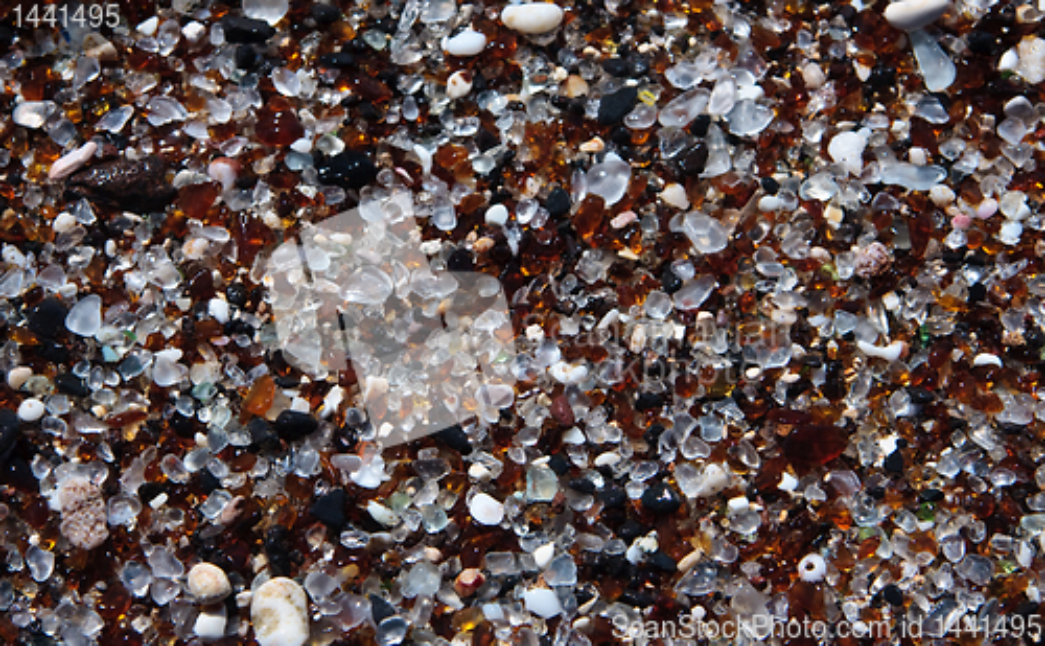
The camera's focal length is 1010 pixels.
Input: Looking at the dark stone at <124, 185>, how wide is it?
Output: Approximately 0.009m.
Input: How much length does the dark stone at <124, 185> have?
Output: It comes to about 0.021m.
